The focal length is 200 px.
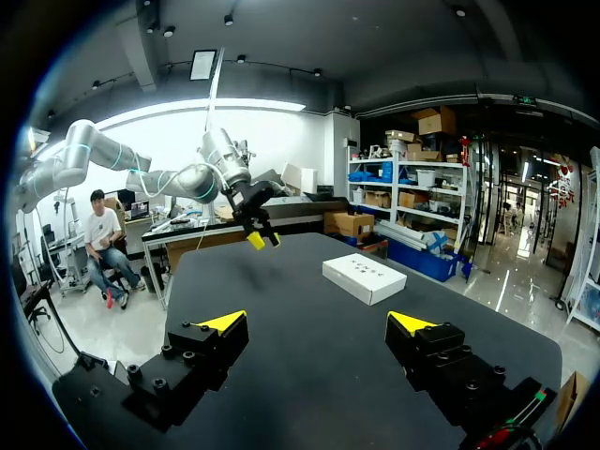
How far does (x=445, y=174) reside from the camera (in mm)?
2230

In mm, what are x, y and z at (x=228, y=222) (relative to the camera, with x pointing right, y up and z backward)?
(-688, 136, -1473)

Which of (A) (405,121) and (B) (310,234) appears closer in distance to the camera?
(B) (310,234)

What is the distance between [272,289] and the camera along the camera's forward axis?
512 millimetres

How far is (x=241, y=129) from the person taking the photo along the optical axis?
2.921 meters

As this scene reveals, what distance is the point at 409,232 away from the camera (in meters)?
2.441

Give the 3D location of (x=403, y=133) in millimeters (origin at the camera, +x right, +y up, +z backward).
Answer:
(1299, 1543, -2358)

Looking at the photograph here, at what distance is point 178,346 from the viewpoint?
0.062m

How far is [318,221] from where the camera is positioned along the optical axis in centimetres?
260.1

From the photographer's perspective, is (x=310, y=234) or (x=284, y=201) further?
(x=284, y=201)

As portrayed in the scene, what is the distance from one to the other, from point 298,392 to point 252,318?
207 millimetres

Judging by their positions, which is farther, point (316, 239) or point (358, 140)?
point (358, 140)

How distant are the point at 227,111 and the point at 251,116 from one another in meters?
0.474

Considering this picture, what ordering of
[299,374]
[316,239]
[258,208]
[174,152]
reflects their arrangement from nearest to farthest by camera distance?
[299,374] < [258,208] < [316,239] < [174,152]

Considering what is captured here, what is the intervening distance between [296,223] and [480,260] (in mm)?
3097

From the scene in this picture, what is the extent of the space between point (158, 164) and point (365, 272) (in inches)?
138.02

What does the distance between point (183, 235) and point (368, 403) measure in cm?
154.7

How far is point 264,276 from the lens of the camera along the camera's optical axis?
58.8 centimetres

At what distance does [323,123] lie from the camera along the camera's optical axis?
3.650 m

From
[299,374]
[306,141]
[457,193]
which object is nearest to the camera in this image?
[299,374]

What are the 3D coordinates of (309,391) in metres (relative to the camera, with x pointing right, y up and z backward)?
(-0.006, -0.220, -0.224)

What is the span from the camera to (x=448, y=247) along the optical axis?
2.252 metres

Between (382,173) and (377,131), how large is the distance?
47.63 inches
